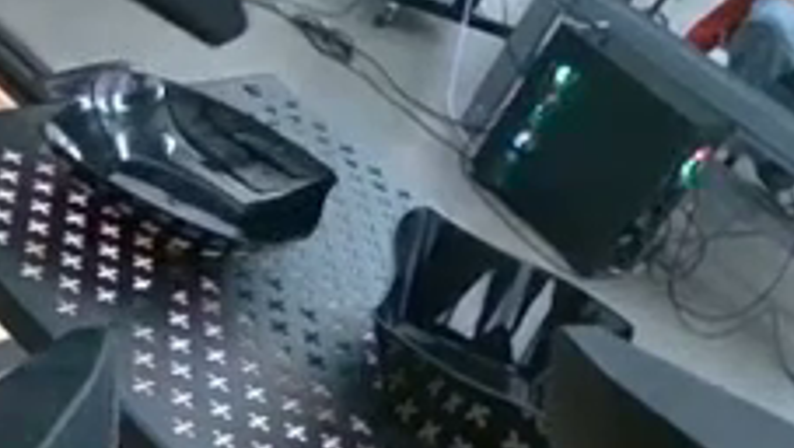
The wavy-edged glossy black dish at 162,141, length end to end?
Answer:
9.8 cm
